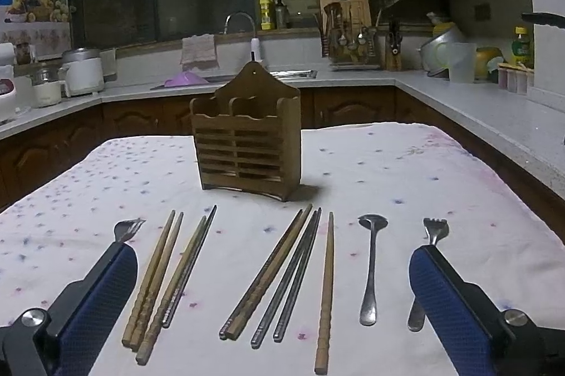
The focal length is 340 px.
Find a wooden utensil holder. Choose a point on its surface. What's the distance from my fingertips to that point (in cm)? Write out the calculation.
Where the fingertips would meet: pixel (274, 242), depth ≈ 12.9 cm
Wooden utensil holder: pixel (246, 138), depth ≈ 46.2 cm
Ahead = object depth - fingertip depth = 46.2 - 12.9 = 33.3 cm
Right of the fingertips ≈ -3.5 cm
Down from the fingertips ≈ -5.0 cm
Straight-line distance = sqrt(ahead^2 + right^2 + down^2) = sqrt(33.3^2 + (-3.5)^2 + (-5.0)^2) = 33.9 cm
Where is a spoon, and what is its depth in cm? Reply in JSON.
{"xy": [371, 268], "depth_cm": 30.2}
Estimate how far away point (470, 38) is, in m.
1.608
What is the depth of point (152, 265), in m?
0.327
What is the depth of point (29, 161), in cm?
111.3
